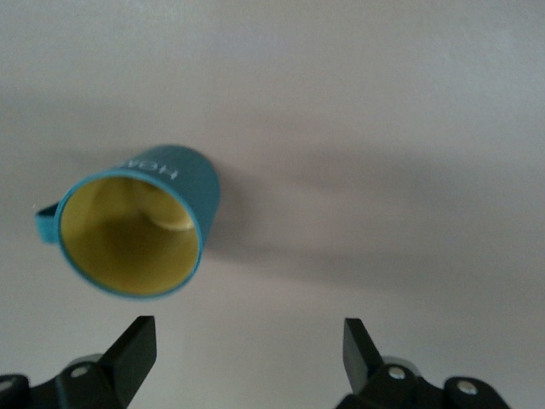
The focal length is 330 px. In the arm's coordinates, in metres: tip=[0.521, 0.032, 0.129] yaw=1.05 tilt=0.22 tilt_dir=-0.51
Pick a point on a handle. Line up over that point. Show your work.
Handle: pixel (44, 219)
Where the gripper would land: (260, 225)
Error right in the picture ≈ -0.130 m
Error up in the picture ≈ 0.037 m
Picture right, in the arm's axes = (cos(yaw), sin(yaw)) = (cos(1.05), sin(1.05)) = (0.498, 0.867)
Picture up, in the arm's axes = (-sin(yaw), cos(yaw)) = (-0.867, 0.498)
Move = error right × picture right + error up × picture up = -0.130 × (0.498, 0.867) + 0.037 × (-0.867, 0.498) = (-0.097, -0.094) m
Goal = tip + move = (0.521, 0.032) + (-0.097, -0.094) = (0.424, -0.062) m
Distance to move = √((-0.097)² + (-0.094)²) = 0.135 m
Lined up already (within 0.02 m)? 0.135 ≥ 0.02, so no
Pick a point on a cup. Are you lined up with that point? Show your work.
Cup: pixel (131, 225)
Where the gripper would land: (260, 225)
Error right in the picture ≈ -0.102 m
Error up in the picture ≈ 0.011 m
Picture right, in the arm's axes = (cos(yaw), sin(yaw)) = (cos(1.05), sin(1.05)) = (0.498, 0.867)
Picture up, in the arm's axes = (-sin(yaw), cos(yaw)) = (-0.867, 0.498)
Move = error right × picture right + error up × picture up = -0.102 × (0.498, 0.867) + 0.011 × (-0.867, 0.498) = (-0.060, -0.083) m
Goal = tip + move = (0.521, 0.032) + (-0.060, -0.083) = (0.461, -0.051) m
Distance to move = √((-0.060)² + (-0.083)²) = 0.102 m
Lined up (within 0.02 m)? 0.102 ≥ 0.02, so no
